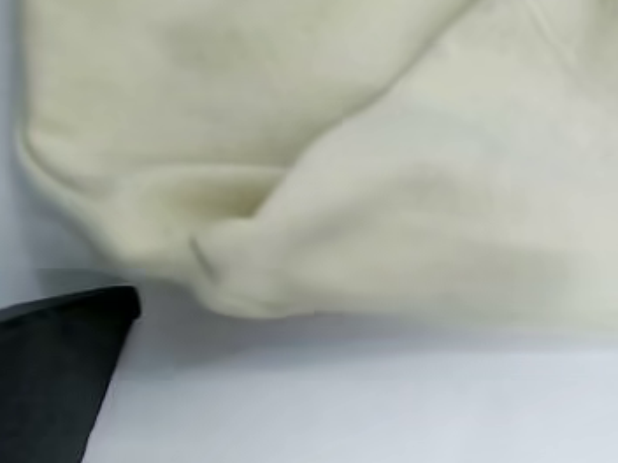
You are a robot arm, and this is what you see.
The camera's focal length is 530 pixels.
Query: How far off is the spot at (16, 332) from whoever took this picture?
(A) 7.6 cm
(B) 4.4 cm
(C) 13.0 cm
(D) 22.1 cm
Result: A
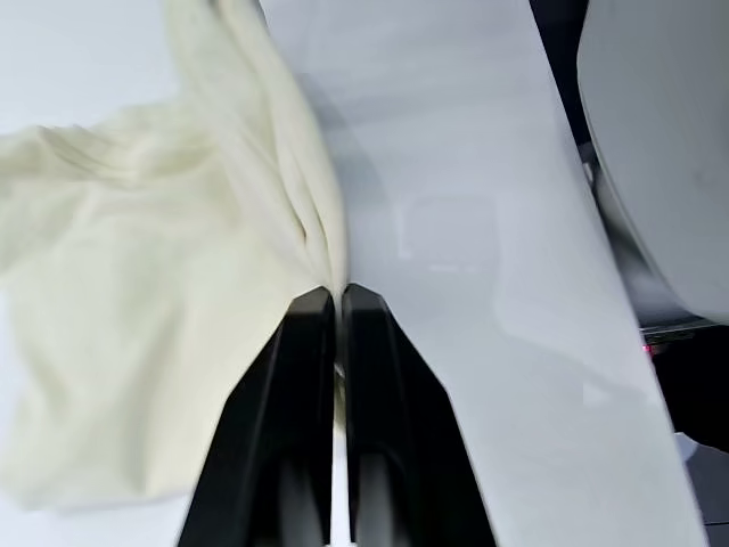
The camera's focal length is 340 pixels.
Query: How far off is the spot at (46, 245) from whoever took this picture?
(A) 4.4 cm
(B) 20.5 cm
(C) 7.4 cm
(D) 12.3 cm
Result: B
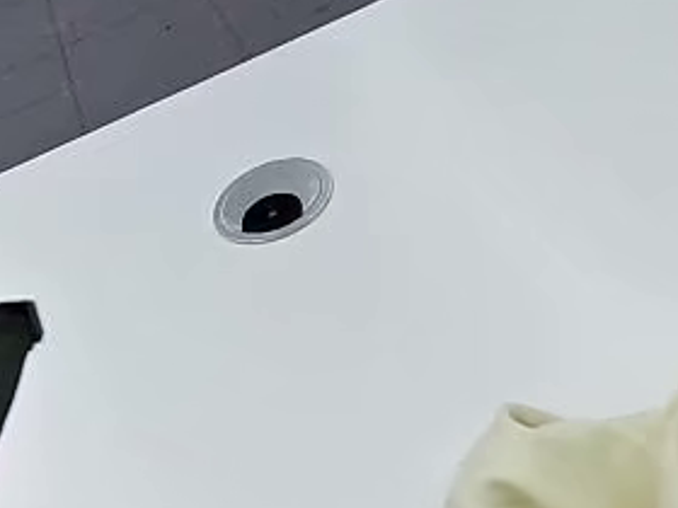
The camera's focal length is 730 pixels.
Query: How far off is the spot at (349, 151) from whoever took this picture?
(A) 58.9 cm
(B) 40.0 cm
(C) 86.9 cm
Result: B
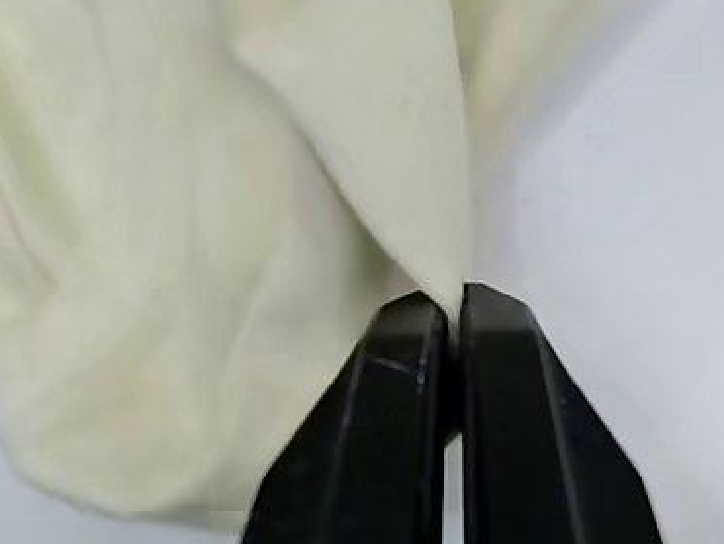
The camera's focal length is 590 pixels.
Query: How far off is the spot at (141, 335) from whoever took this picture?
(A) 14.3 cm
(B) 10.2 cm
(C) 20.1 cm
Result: A
